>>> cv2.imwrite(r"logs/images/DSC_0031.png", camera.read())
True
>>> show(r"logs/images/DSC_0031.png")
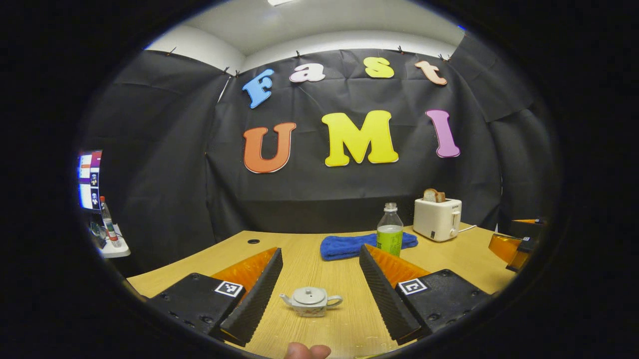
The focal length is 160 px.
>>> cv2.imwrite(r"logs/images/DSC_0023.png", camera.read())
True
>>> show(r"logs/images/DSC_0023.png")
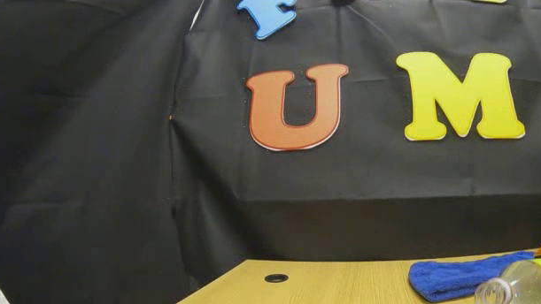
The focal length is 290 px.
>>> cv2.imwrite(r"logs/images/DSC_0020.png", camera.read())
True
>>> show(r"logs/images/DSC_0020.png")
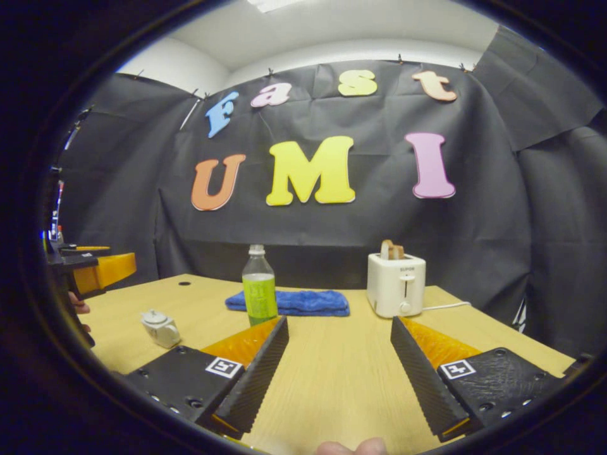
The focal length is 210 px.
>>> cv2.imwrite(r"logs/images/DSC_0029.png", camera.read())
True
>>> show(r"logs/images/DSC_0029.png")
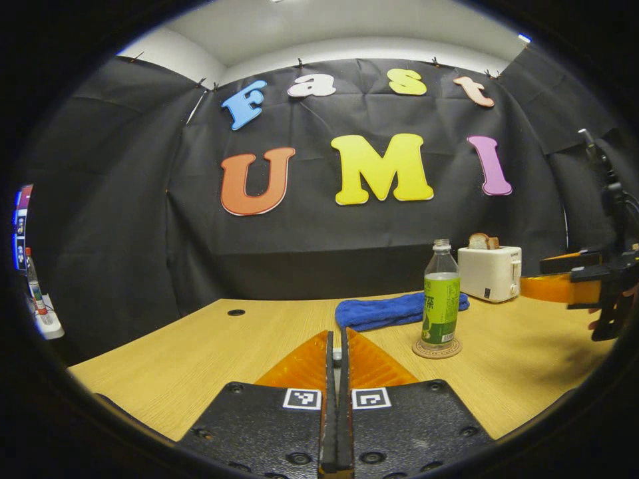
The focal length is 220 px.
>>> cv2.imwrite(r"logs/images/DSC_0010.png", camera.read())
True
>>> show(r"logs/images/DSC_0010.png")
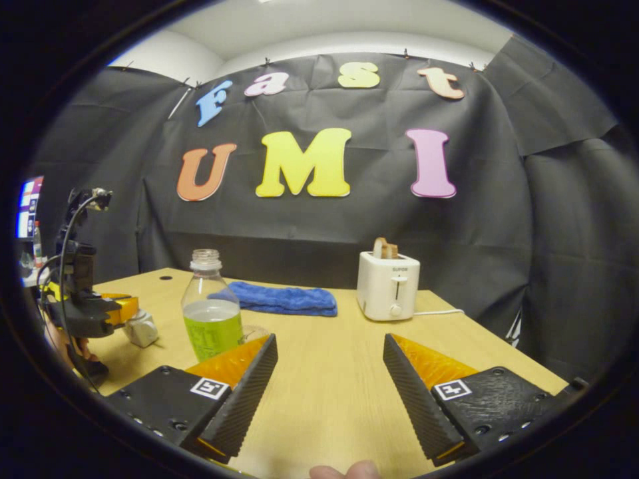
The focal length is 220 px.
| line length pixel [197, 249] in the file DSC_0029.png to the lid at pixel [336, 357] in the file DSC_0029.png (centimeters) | 81.9 |
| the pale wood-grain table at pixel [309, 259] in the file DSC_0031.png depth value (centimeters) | 44.9 |
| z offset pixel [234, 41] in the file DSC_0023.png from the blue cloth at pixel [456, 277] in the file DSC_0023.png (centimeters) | 60.9 |
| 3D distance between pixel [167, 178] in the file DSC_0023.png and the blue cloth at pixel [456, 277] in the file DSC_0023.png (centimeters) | 83.7 |
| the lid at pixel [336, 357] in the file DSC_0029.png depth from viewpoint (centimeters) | 10.5 |
